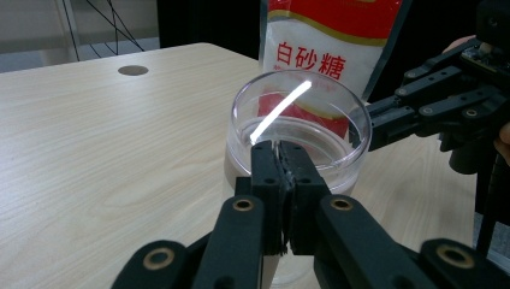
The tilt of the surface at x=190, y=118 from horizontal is 0 deg.
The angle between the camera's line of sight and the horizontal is 35 deg.
